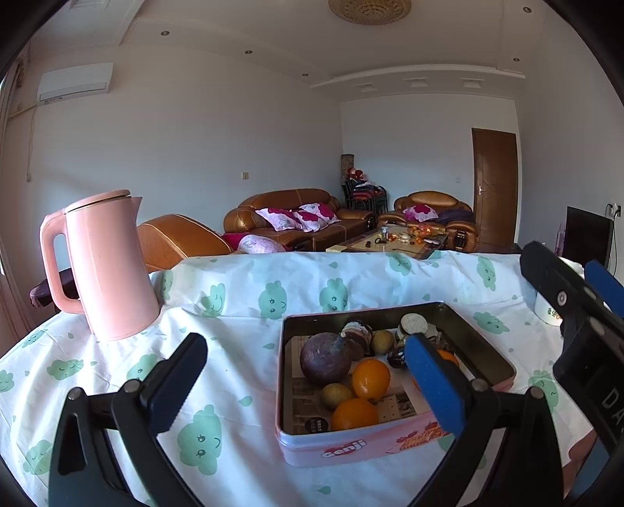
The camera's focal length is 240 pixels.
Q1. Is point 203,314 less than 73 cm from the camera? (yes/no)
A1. Yes.

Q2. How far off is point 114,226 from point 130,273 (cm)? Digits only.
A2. 7.5

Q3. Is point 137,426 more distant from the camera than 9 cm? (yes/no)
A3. No.

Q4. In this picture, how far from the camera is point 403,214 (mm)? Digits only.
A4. 3434

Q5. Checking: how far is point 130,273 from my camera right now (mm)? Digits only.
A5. 289

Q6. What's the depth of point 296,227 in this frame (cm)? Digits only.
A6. 254.2

